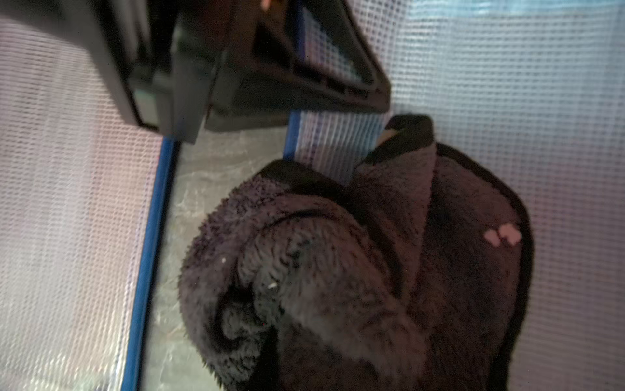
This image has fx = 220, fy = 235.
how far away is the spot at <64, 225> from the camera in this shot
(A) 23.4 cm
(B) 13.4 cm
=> (B) 13.4 cm
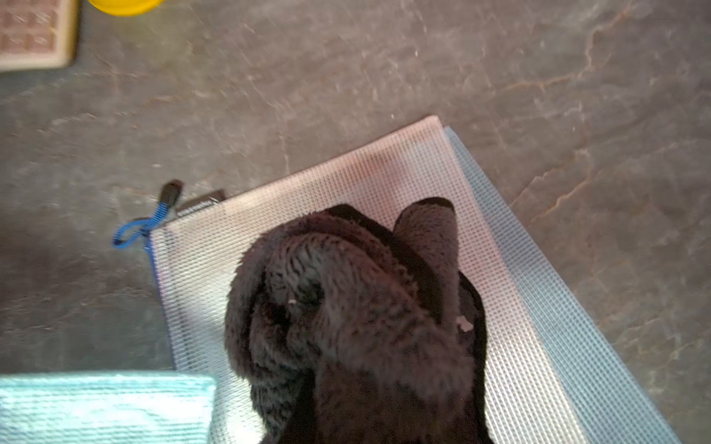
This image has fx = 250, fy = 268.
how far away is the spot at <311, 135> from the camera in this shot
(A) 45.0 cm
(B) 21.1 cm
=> (B) 21.1 cm
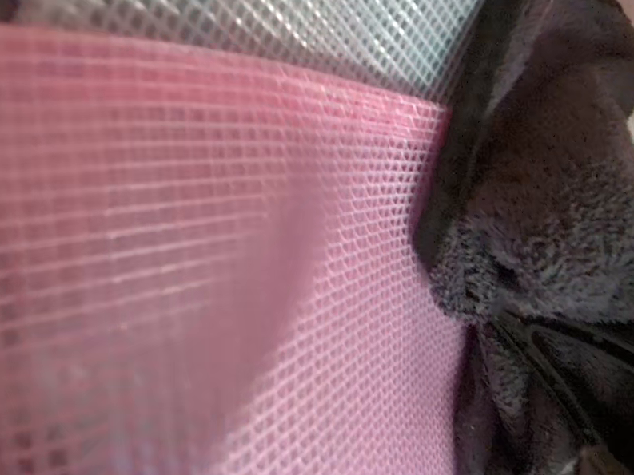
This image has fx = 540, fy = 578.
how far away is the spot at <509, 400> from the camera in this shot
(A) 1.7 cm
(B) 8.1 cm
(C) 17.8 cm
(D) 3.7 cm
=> (C) 17.8 cm
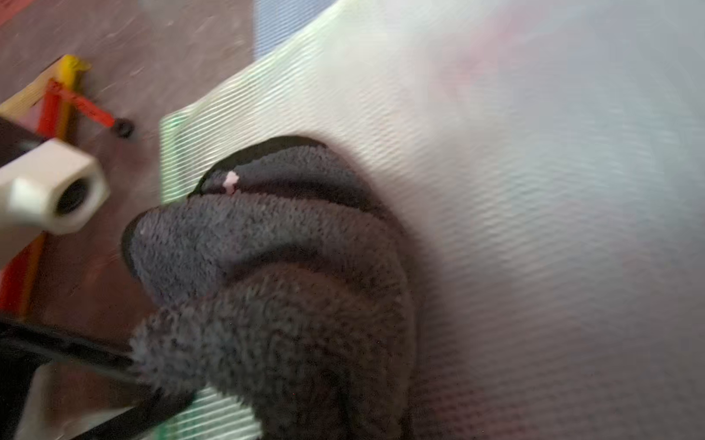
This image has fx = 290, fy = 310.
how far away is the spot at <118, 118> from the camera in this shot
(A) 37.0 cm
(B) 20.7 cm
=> (B) 20.7 cm
